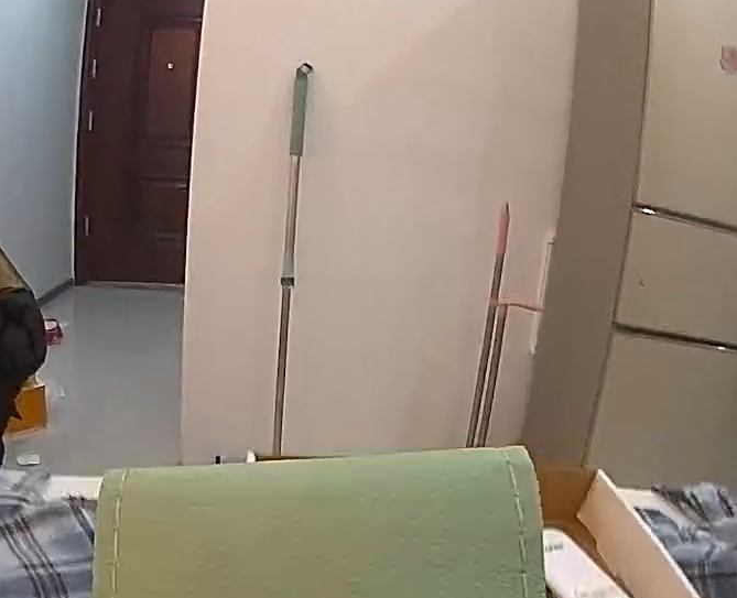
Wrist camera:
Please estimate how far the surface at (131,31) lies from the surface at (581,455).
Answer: Close to 3.85 meters.
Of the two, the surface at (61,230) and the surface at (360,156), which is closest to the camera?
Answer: The surface at (360,156).
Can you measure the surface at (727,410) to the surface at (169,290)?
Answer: Somewhere around 3.64 meters.
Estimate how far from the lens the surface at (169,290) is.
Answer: I'd say 4.32 meters.
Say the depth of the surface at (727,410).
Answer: The depth is 1.37 meters.
